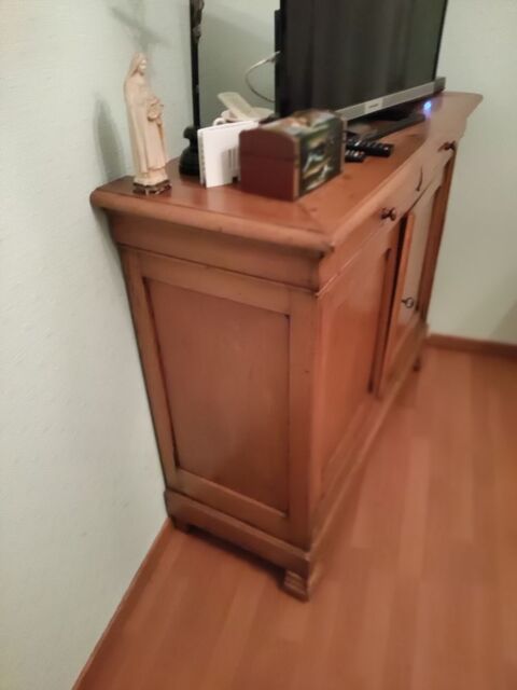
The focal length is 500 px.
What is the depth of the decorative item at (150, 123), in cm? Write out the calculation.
Edges: (138, 53), (153, 193)
Physical size: about 24.5 cm
Apparent size = sqrt((153 - 138)^2 + (193 - 53)^2) = 141 px
Depth = focal length * physical size / apparent size = 500 * 24.5 / 141 = 86.9 cm
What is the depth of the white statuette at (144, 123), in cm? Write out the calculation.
Edges: (139, 53), (153, 193)
Physical size: about 24.5 cm
Apparent size = sqrt((153 - 139)^2 + (193 - 53)^2) = 141 px
Depth = focal length * physical size / apparent size = 500 * 24.5 / 141 = 86.9 cm
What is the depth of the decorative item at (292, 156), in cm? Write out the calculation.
Edges: (238, 156), (344, 156)
Physical size: about 19.3 cm
Apparent size = 344 - 238 = 106 px
Depth = focal length * physical size / apparent size = 500 * 19.3 / 106 = 91.0 cm
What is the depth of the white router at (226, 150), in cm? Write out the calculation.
Edges: (226, 123), (226, 185)
Physical size: about 11.7 cm
Apparent size = 185 - 123 = 62 px
Depth = focal length * physical size / apparent size = 500 * 11.7 / 62 = 94.4 cm
